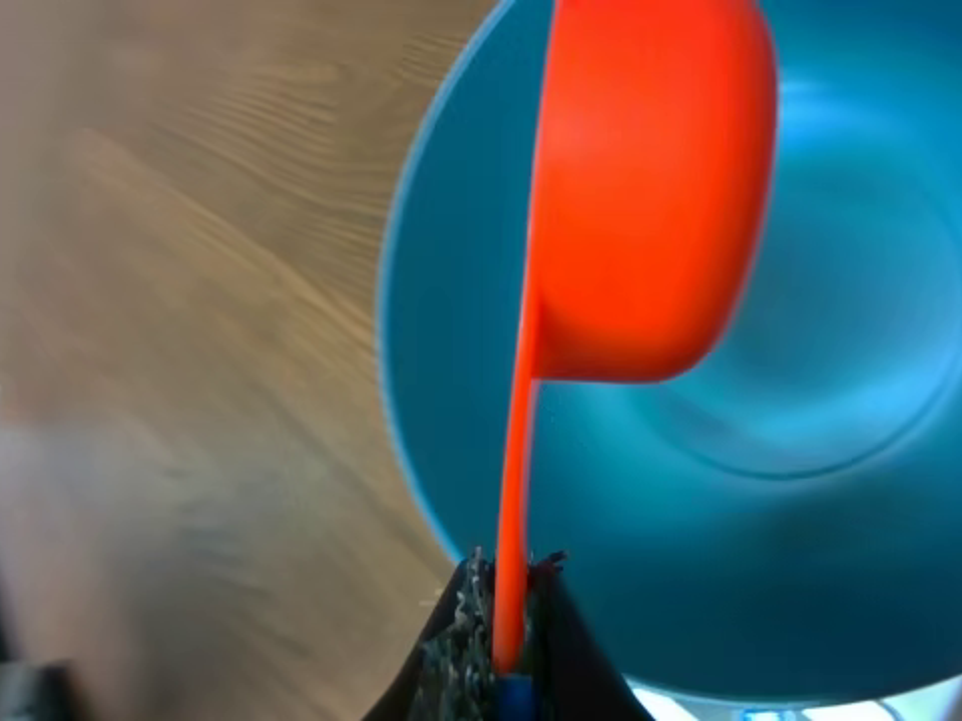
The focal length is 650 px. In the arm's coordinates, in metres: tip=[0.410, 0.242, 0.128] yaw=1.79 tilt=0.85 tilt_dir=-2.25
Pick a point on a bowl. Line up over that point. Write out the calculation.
Bowl: pixel (840, 509)
Spot straight below the gripper: (711, 556)
Offset right in the picture ~ 0.027 m
Offset up in the picture ~ 0.011 m
Picture right, in the arm's axes = (cos(yaw), sin(yaw)) = (cos(1.79), sin(1.79)) = (-0.217, 0.976)
Picture up, in the arm's axes = (-sin(yaw), cos(yaw)) = (-0.976, -0.217)
Move = offset right * picture right + offset up * picture up = 0.027 * (-0.217, 0.976) + 0.011 * (-0.976, -0.217) = (-0.017, 0.024) m
New position = tip + move = (0.410, 0.242) + (-0.017, 0.024) = (0.393, 0.266) m
Distance to move = sqrt((-0.017)**2 + 0.024**2) = 0.029 m
Already lined up (within 0.02 m)? 0.029 >= 0.02, so no
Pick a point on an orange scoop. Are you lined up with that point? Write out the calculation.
Orange scoop: pixel (658, 97)
Spot straight below the gripper: (711, 556)
Offset right in the picture ~ 0.026 m (as if seen from straight overhead; perspective puts the point's pixel left of the landing spot)
Offset up in the picture ~ 0.067 m
Picture right, in the arm's axes = (cos(yaw), sin(yaw)) = (cos(1.79), sin(1.79)) = (-0.217, 0.976)
Picture up, in the arm's axes = (-sin(yaw), cos(yaw)) = (-0.976, -0.217)
Move = offset right * picture right + offset up * picture up = 0.026 * (-0.217, 0.976) + 0.067 * (-0.976, -0.217) = (-0.071, 0.011) m
New position = tip + move = (0.410, 0.242) + (-0.071, 0.011) = (0.339, 0.253) m
Distance to move = sqrt((-0.071)**2 + 0.011**2) = 0.072 m
Lined up (within 0.02 m)? 0.072 >= 0.02, so no
